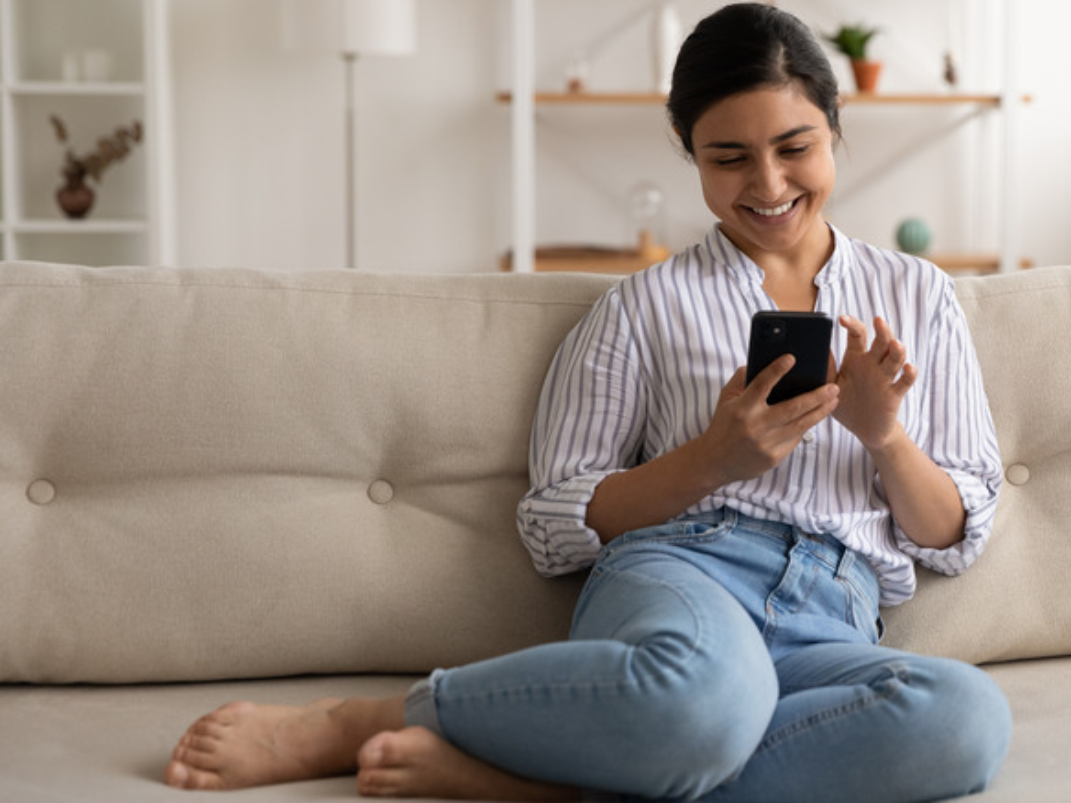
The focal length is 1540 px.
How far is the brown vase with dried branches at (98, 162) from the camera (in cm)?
427.3
